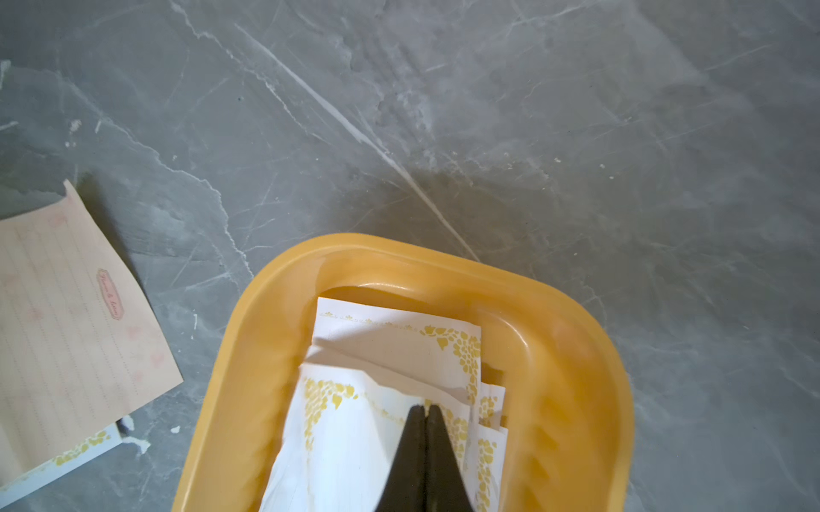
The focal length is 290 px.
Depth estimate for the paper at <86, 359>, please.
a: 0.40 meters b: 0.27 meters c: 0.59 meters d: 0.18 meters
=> d: 0.18 meters
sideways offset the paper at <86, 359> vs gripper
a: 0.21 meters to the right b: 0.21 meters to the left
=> b: 0.21 meters to the left
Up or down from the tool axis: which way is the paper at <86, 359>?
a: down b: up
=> a: down
